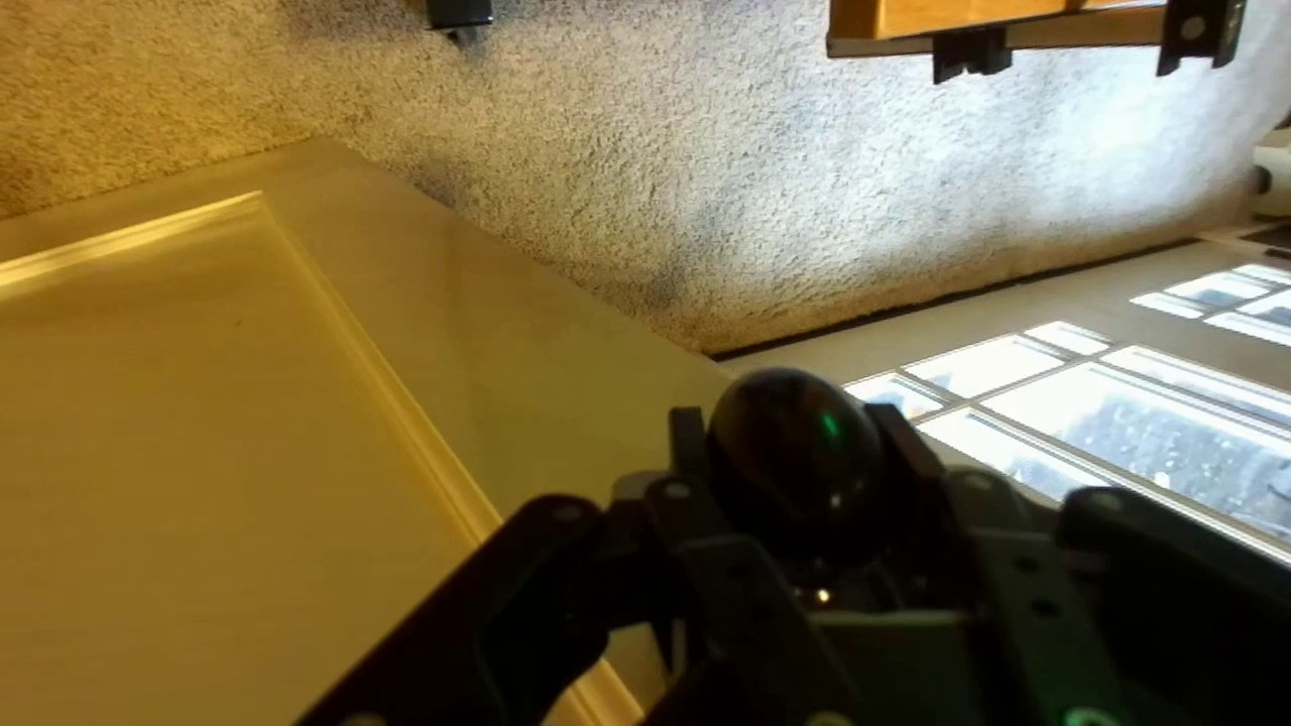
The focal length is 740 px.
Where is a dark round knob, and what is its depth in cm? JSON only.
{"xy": [804, 487], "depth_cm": 13.5}
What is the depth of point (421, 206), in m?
0.553
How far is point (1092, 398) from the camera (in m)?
1.219
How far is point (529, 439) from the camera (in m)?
0.270
